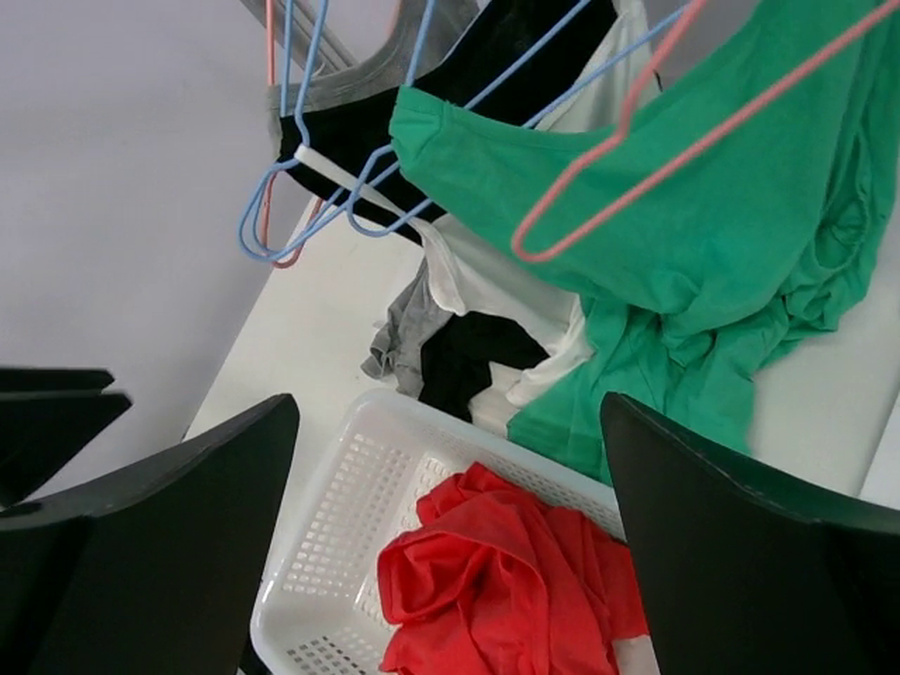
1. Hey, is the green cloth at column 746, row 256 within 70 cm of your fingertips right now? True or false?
True.
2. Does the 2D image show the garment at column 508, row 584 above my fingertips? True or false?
False.
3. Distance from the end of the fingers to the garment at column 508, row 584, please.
I'd put it at 27.0 cm.
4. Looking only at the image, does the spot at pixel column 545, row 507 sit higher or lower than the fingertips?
In the image, the spot at pixel column 545, row 507 appears lower than the fingertips.
